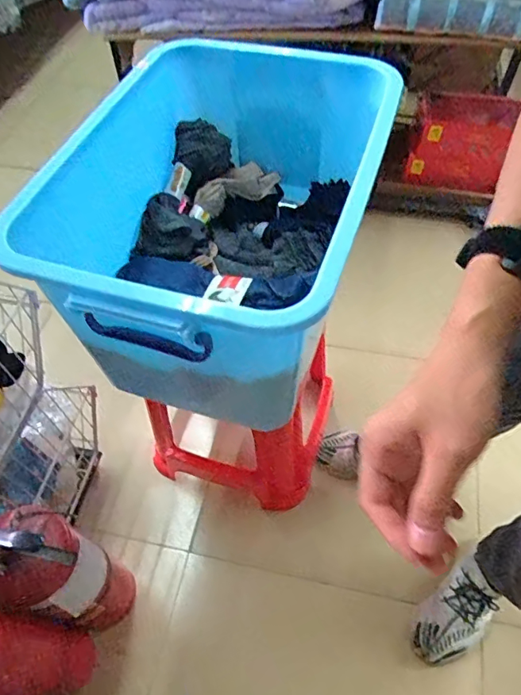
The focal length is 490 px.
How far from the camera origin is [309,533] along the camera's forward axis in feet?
3.316

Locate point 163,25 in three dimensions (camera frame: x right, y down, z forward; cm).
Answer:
(-23.4, -77.0, 119.4)

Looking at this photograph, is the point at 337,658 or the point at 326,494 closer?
the point at 337,658

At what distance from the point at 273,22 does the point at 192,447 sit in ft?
3.145

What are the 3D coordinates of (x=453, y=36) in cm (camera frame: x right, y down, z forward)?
(41.5, -66.9, 108.4)

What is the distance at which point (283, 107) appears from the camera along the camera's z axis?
783 mm

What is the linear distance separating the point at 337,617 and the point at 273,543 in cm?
18.7

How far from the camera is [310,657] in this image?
3.006ft

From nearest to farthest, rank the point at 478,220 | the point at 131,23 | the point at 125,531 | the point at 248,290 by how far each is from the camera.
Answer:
the point at 248,290
the point at 125,531
the point at 131,23
the point at 478,220

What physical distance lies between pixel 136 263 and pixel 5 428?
344 mm

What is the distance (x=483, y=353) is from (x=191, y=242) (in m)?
0.548

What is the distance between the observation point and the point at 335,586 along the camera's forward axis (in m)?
0.969

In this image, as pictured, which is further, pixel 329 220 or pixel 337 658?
pixel 337 658

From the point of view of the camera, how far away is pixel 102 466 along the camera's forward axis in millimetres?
1066

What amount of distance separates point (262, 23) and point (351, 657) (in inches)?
52.46

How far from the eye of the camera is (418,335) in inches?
52.15

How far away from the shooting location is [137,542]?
99.9 cm

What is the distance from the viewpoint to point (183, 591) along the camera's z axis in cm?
96.6

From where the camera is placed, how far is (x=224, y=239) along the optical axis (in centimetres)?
78.2

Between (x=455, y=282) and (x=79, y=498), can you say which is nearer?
(x=79, y=498)

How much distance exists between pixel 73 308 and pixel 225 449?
69.5 centimetres

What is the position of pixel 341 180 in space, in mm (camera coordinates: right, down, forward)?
(131, -271, 806)

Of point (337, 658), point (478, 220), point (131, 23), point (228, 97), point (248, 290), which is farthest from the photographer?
point (478, 220)
